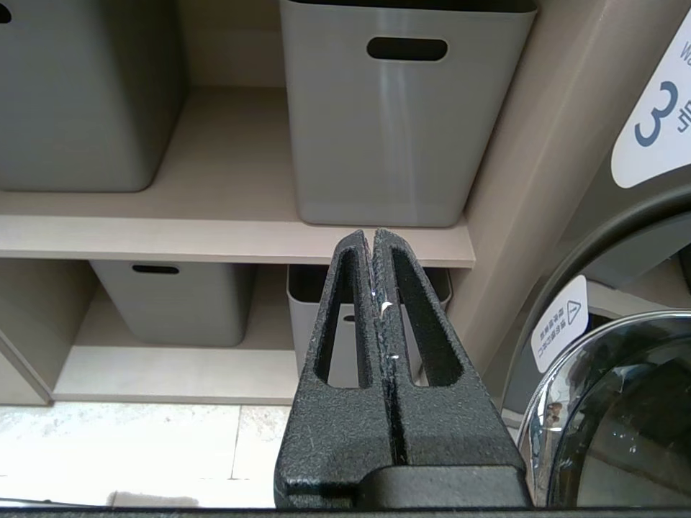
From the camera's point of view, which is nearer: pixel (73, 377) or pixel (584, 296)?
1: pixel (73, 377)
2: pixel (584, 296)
2: pixel (584, 296)
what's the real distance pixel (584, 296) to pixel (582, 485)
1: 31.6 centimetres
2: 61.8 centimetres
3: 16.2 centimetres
3: 16.2 centimetres
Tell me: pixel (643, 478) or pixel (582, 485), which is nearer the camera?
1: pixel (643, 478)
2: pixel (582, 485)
1: pixel (643, 478)
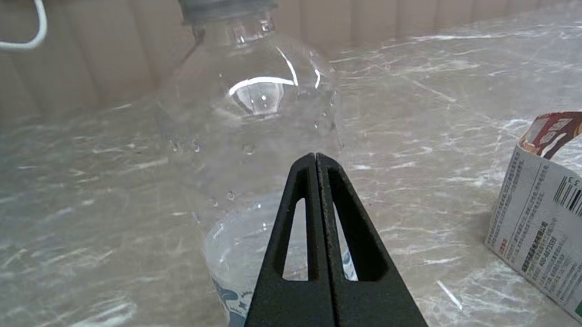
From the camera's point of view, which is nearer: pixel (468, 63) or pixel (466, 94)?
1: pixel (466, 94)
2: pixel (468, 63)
1: pixel (466, 94)
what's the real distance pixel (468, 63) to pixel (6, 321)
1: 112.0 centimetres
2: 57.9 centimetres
2: 57.9 centimetres
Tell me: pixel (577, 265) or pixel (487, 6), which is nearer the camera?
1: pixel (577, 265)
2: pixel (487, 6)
1: pixel (577, 265)
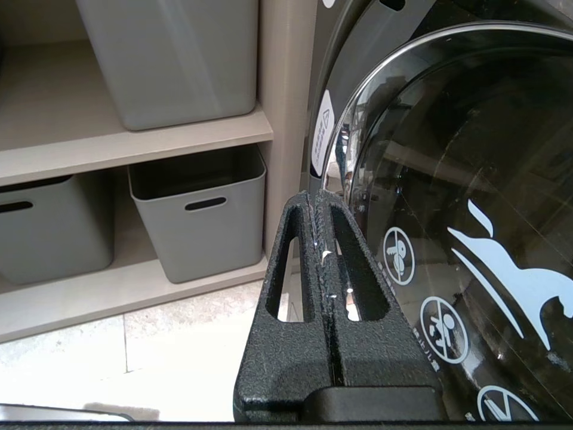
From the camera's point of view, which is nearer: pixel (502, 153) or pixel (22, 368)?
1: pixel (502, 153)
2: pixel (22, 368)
1: pixel (502, 153)
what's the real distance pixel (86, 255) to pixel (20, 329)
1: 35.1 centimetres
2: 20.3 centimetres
2: 20.3 centimetres
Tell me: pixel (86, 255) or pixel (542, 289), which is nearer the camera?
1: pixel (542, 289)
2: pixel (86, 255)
1: pixel (542, 289)
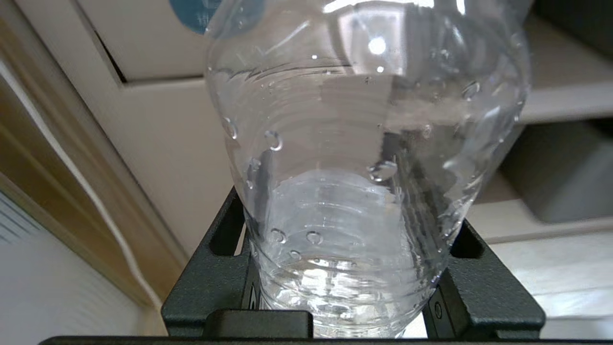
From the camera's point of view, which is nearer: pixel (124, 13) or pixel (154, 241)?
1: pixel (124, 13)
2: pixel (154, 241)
1: pixel (124, 13)
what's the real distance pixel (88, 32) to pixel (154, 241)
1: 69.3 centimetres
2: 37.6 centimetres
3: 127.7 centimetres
2: 37.6 centimetres
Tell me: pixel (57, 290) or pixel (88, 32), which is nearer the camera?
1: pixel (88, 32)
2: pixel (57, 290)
1: pixel (88, 32)
